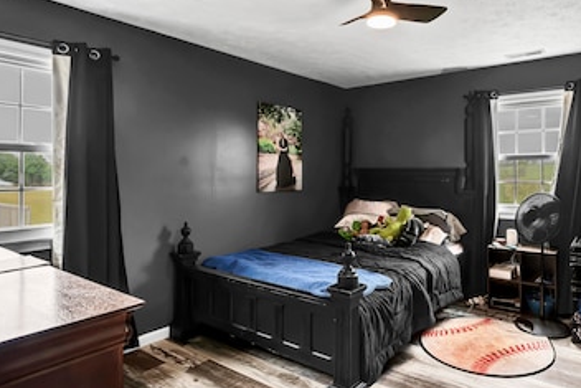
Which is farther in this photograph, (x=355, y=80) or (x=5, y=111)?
(x=355, y=80)

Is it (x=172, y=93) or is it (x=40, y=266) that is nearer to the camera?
(x=40, y=266)

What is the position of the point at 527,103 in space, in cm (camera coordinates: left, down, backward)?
(-230, -88, -396)

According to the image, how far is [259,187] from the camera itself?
4.36 meters

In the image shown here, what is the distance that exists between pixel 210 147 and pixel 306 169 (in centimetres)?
129

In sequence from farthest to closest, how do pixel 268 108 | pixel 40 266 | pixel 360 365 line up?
pixel 268 108 → pixel 360 365 → pixel 40 266

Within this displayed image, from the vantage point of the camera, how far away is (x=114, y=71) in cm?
331

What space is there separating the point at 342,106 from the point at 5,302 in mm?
4433

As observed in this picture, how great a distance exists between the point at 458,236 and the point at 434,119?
1273 mm

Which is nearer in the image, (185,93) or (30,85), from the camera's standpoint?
(30,85)

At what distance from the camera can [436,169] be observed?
4.59 meters

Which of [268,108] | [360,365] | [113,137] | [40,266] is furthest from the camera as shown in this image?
[268,108]

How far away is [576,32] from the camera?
301 cm

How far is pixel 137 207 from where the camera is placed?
3479 mm

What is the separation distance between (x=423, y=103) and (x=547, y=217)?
1.87m

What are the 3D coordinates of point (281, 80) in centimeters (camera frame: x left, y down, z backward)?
(6, -118, -456)

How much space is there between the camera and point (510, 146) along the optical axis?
13.6 ft

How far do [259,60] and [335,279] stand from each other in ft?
7.51

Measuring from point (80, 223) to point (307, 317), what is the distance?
1.58 m

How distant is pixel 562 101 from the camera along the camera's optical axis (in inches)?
146

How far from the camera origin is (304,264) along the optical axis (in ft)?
11.3

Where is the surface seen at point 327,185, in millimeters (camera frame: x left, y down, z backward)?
(-468, -110, -5200)

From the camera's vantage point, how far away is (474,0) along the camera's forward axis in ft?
8.41
